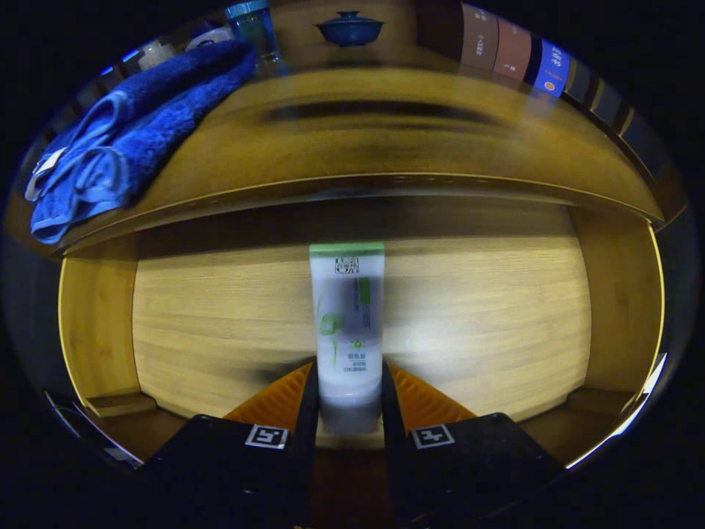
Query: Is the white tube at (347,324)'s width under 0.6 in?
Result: no
